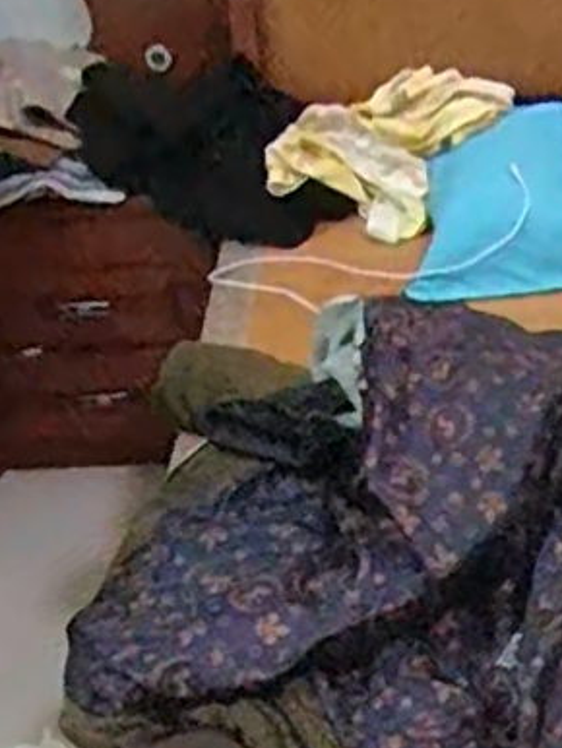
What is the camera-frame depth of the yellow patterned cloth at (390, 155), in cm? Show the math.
Edge pixels: (488, 79), (374, 240)
True size parallel to the image plane ≈ 29.3 cm
Size in pixels = sqrt((488 - 374)^2 + (240 - 79)^2) = 197 px
Focal length ≈ 1130 px
Depth = focal length * true size / size in pixels = 1130 * 29.3 / 197 = 168.1 cm
